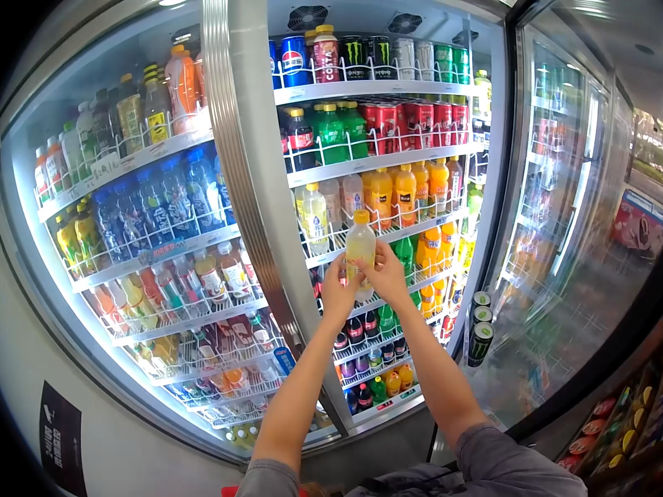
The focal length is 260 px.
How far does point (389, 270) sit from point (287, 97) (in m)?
0.43

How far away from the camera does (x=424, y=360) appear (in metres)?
0.38

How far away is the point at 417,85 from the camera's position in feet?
1.75

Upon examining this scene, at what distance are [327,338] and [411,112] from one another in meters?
0.66

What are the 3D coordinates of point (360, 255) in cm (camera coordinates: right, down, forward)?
(5.7, 1.4, 50.3)

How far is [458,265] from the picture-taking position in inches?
42.13

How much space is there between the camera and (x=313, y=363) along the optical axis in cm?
39.7

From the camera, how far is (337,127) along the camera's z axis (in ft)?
1.88

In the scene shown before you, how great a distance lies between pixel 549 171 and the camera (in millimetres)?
1013

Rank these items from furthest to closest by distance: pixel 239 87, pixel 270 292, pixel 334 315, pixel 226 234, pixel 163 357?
pixel 163 357, pixel 226 234, pixel 270 292, pixel 334 315, pixel 239 87

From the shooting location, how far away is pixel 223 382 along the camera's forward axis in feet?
2.85

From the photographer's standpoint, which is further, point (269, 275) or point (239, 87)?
point (269, 275)

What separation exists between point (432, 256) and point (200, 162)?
0.86 metres

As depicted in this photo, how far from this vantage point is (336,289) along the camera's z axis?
471mm

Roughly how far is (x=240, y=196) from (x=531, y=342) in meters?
1.33

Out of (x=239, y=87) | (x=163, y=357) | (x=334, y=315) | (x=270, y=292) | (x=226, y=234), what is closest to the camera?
(x=239, y=87)

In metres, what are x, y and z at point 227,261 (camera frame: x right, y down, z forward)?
(-0.294, 0.037, 0.678)

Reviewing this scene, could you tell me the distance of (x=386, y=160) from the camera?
62.2cm

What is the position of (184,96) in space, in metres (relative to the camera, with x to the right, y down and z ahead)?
(-0.338, -0.330, 0.425)

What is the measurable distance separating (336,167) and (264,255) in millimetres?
280

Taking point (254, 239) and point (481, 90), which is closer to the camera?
point (254, 239)

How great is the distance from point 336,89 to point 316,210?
0.31m

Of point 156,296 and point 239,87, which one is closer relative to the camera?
point 239,87
